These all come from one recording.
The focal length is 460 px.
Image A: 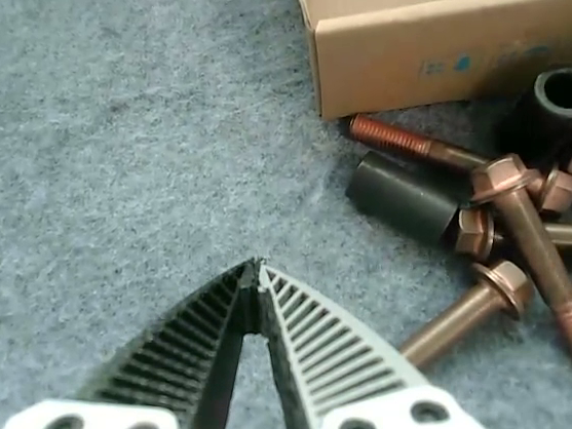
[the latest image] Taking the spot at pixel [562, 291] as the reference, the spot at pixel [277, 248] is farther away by 3 centimeters.
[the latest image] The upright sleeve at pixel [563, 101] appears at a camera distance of 14 centimeters.
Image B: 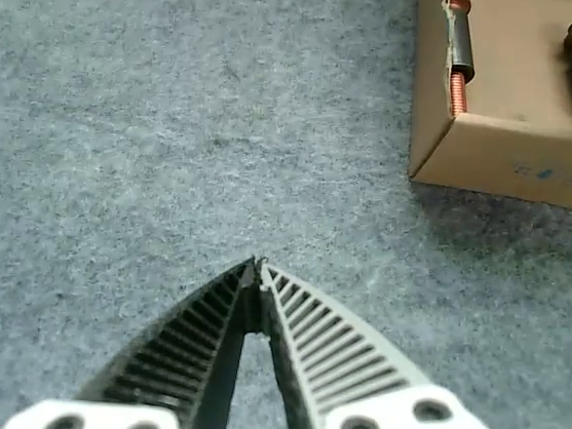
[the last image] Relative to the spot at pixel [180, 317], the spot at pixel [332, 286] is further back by 9 centimeters.
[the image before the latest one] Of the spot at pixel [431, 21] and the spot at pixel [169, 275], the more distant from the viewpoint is the spot at pixel [169, 275].
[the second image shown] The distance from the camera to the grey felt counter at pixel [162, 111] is 21 centimeters.
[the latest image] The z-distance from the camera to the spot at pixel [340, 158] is 21 centimeters.
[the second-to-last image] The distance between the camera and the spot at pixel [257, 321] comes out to 12 centimeters.
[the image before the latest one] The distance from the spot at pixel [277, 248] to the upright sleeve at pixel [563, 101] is 10 centimeters.
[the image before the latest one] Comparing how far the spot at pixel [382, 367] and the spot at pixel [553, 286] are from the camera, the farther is the spot at pixel [553, 286].
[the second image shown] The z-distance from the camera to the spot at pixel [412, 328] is 18 centimeters.
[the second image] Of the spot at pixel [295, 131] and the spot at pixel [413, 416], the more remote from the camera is the spot at pixel [295, 131].
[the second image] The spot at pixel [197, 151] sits 21 centimeters from the camera.
